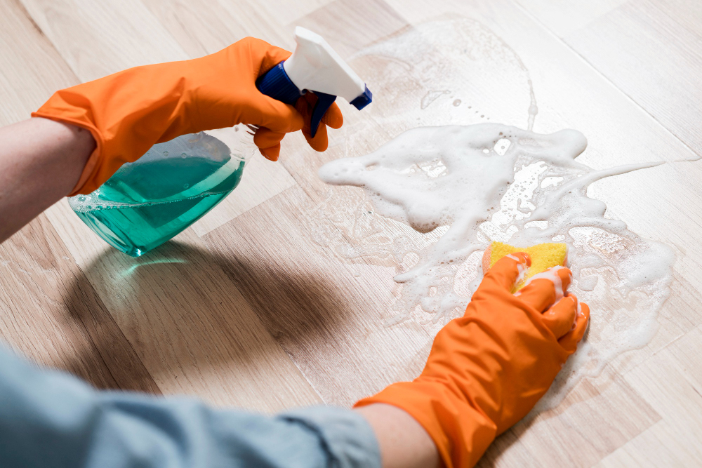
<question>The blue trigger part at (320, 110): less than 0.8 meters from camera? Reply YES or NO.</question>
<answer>YES.</answer>
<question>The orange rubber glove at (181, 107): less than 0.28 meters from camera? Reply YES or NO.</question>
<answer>NO.</answer>
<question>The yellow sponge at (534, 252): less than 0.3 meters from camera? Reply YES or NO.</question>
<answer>NO.</answer>
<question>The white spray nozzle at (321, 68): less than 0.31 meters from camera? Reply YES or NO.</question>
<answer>NO.</answer>
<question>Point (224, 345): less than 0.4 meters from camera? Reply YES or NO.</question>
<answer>NO.</answer>
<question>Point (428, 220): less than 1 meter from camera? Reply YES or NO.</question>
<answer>YES.</answer>
